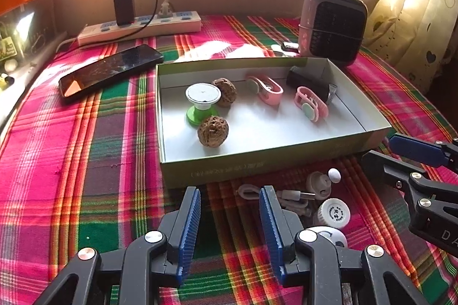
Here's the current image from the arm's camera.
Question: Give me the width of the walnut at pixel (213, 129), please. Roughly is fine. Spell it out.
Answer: Three centimetres

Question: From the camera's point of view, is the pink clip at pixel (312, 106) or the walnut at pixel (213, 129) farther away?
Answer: The pink clip

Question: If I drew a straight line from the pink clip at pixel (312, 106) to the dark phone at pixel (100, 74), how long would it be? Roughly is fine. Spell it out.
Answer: Twenty-eight centimetres

